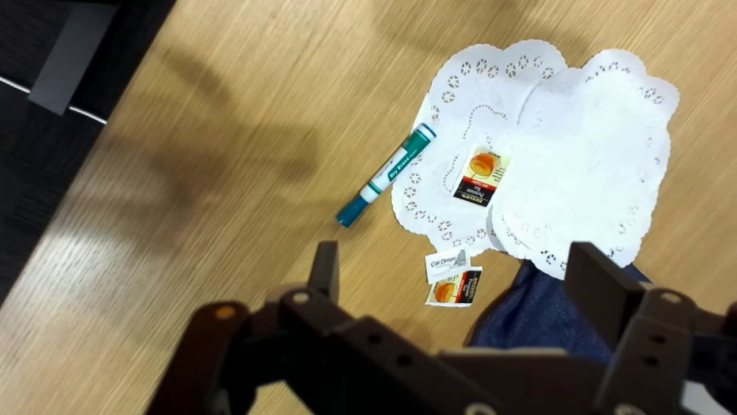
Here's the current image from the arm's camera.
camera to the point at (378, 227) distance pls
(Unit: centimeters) 45.4 cm
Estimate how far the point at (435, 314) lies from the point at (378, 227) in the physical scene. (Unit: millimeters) 149 mm
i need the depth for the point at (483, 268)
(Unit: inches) 20.2 in
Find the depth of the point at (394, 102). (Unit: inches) 15.9 in
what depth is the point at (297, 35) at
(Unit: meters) 0.361 m
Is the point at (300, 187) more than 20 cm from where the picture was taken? Yes
